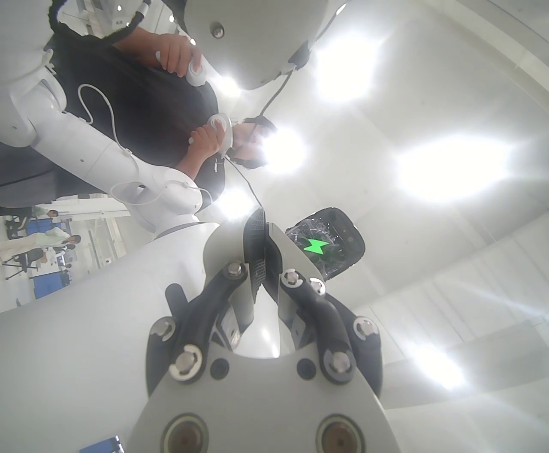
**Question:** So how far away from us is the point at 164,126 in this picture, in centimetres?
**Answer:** approx. 70.8cm

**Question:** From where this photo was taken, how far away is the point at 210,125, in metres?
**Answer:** approx. 0.770m

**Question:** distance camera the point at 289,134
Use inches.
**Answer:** approx. 159.0in

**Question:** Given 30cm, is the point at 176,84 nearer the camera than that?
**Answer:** nope

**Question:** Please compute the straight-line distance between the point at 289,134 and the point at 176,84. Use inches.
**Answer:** approx. 143.8in

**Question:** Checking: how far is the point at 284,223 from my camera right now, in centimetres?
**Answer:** approx. 460.0cm

